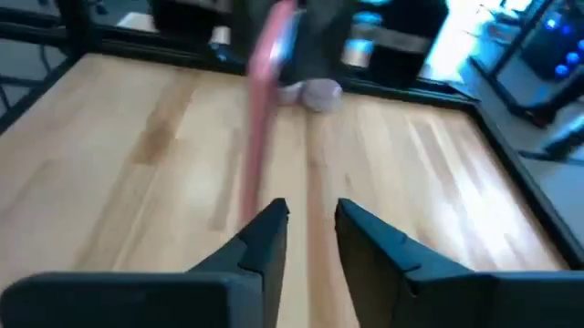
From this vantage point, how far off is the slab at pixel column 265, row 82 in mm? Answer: 121 millimetres
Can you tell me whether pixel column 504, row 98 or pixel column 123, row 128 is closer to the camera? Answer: pixel column 123, row 128
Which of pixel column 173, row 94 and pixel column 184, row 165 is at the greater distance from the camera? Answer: pixel column 173, row 94
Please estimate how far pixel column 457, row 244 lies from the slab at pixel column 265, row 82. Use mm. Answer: 359 millimetres
